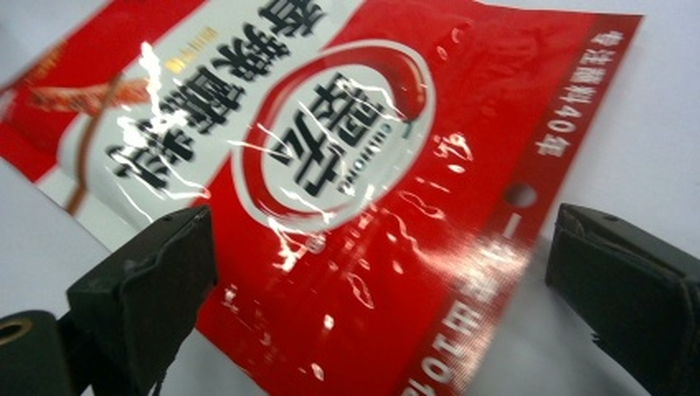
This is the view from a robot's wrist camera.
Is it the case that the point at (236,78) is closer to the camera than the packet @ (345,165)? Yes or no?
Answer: No
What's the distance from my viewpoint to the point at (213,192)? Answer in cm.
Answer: 12.5 centimetres
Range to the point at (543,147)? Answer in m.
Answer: 0.103 metres
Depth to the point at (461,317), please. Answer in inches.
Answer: 3.4 inches
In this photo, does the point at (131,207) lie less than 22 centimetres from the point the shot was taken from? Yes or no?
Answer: Yes
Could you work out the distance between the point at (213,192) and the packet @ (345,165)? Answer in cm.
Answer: 4.7 centimetres
